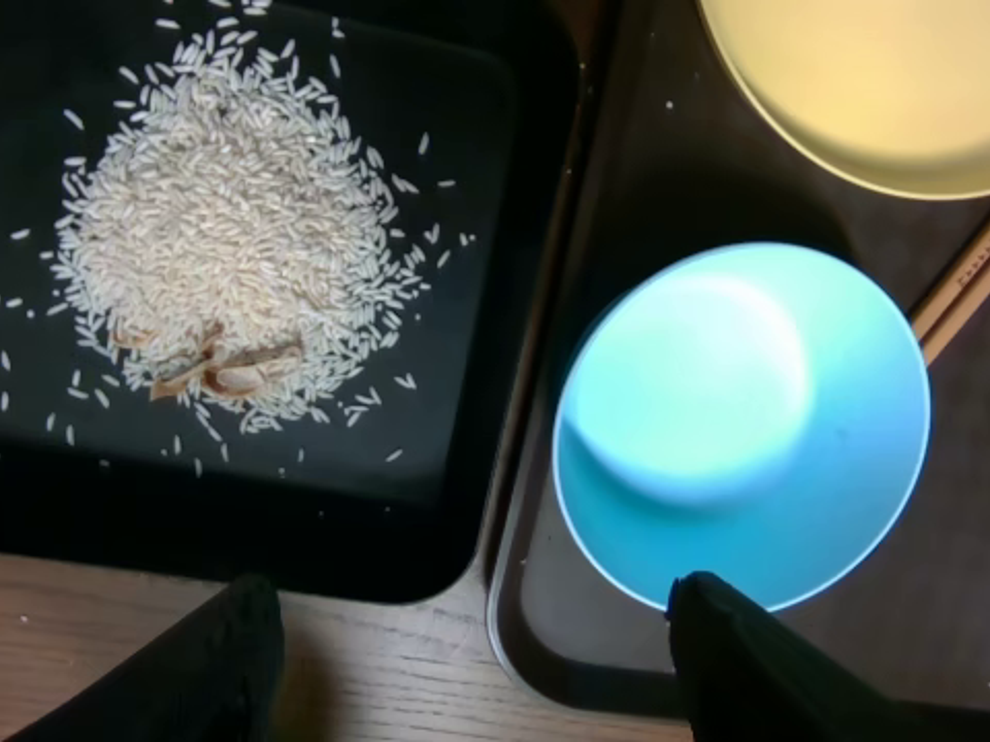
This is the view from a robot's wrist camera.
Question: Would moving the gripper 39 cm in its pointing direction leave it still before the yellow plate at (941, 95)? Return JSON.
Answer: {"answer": false}

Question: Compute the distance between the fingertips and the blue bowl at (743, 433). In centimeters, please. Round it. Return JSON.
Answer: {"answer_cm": 19}

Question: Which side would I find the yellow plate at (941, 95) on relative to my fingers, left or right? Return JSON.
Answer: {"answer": "right"}

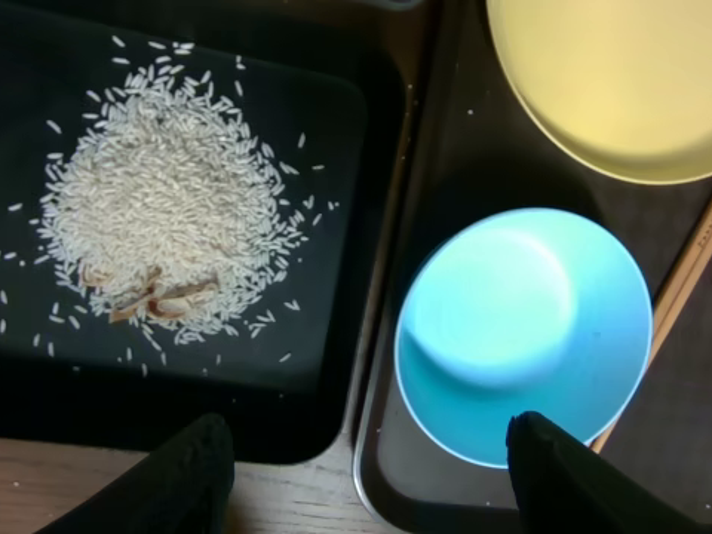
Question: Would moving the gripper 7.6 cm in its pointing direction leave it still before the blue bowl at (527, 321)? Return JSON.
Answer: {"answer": true}

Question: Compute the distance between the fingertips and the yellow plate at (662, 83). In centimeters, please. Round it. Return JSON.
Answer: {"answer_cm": 25}

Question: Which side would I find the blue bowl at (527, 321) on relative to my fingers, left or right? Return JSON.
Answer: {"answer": "right"}

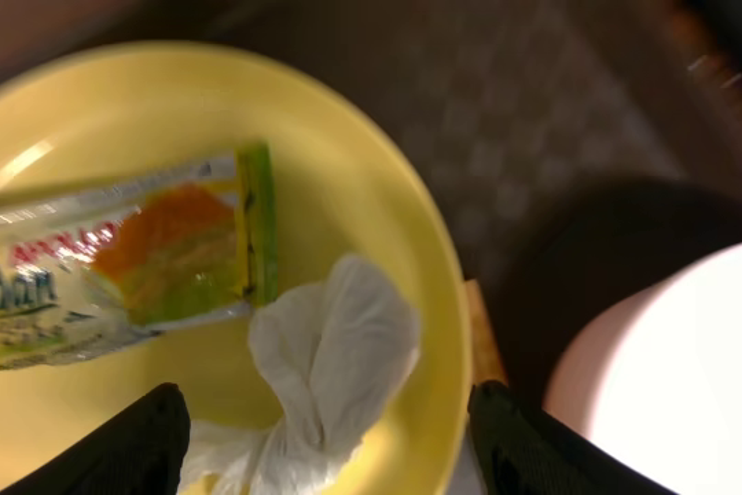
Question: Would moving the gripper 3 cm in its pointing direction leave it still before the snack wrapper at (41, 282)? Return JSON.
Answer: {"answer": true}

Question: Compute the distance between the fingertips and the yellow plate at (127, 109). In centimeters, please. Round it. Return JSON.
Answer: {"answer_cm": 12}

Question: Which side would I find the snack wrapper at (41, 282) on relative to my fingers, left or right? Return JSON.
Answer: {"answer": "left"}

